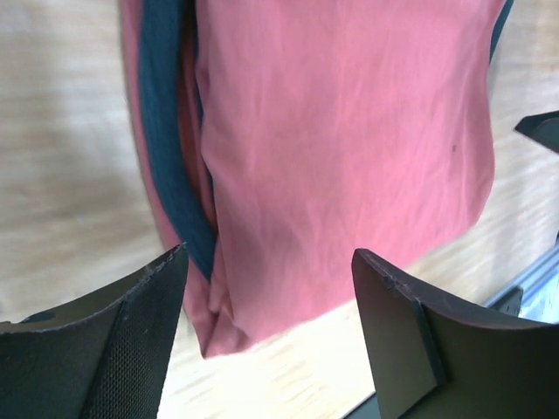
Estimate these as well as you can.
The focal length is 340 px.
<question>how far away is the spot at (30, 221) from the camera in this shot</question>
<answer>13.2 centimeters</answer>
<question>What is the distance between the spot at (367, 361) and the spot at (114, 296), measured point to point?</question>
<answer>27.8 centimeters</answer>
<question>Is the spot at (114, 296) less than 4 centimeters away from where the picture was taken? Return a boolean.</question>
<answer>False</answer>
